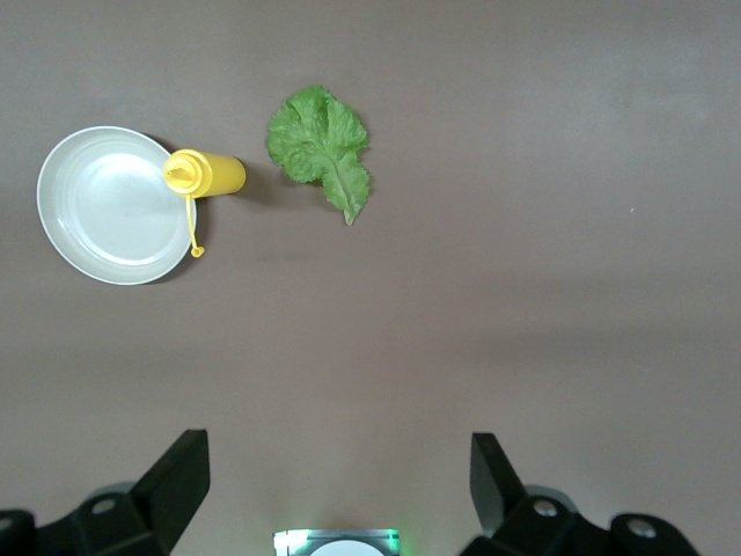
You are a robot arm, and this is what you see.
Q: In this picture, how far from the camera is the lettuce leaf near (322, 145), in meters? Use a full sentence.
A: The lettuce leaf near (322, 145) appears at a camera distance of 0.561 m.
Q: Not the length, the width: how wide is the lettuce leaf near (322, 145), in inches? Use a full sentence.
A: To fit around the lettuce leaf near (322, 145), the fingers should spread 5.7 in.
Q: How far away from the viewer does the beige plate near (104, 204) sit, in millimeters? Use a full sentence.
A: From where the picture was taken, the beige plate near (104, 204) is about 589 mm away.
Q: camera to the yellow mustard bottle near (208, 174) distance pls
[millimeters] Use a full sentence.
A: The yellow mustard bottle near (208, 174) lies at roughly 450 mm from the camera.
